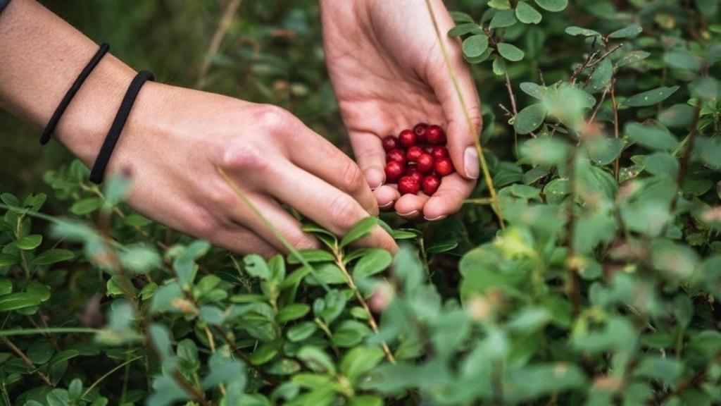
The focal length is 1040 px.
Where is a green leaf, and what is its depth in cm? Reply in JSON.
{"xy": [650, 96], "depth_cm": 47.9}
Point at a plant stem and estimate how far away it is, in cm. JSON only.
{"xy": [362, 302], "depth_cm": 41.0}
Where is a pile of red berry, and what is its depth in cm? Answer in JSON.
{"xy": [417, 158], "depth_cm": 56.1}
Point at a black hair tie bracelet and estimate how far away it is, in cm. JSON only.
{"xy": [117, 125], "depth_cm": 47.8}
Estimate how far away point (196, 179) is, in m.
0.466
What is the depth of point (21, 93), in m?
0.491
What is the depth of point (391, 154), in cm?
57.9
